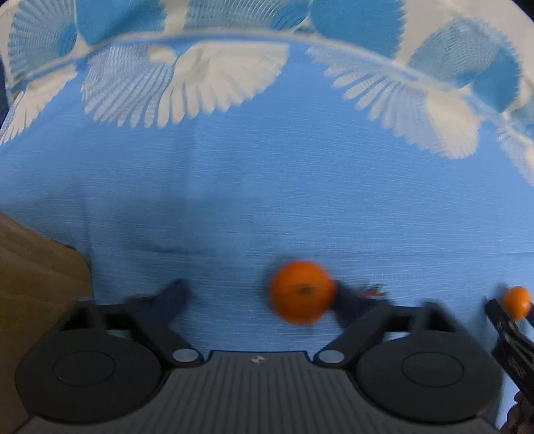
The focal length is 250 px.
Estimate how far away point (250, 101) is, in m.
0.203
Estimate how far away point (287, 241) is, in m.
0.163
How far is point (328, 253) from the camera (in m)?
0.162
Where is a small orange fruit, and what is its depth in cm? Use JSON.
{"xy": [303, 289], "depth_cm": 13.4}
